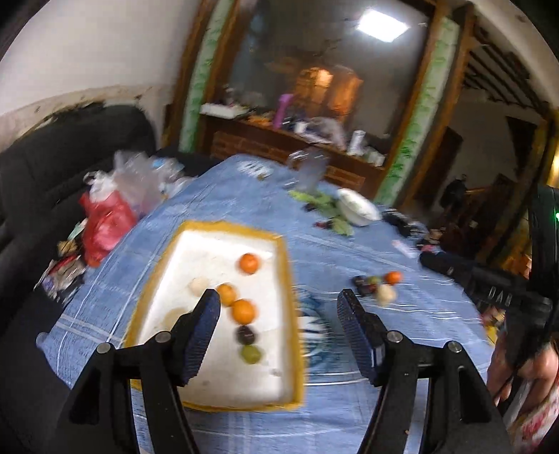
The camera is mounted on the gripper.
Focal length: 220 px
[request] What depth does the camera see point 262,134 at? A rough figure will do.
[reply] about 124 centimeters
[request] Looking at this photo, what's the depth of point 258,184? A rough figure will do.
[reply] about 65 centimeters
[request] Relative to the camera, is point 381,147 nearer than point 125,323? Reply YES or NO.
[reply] NO
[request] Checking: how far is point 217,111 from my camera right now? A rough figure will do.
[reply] about 116 centimeters
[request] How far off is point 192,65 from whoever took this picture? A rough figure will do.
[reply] about 114 centimeters
